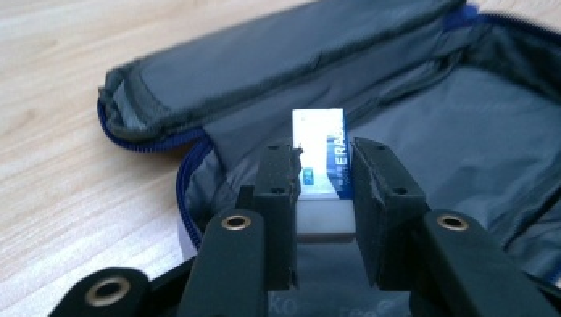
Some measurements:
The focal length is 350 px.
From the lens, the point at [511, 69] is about 209mm away.
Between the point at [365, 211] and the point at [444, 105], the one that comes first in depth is the point at [365, 211].
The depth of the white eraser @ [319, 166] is 108mm.
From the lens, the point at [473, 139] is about 189mm away.
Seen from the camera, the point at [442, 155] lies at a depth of 182mm.
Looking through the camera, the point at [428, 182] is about 171mm away.
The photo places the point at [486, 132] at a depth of 191mm.
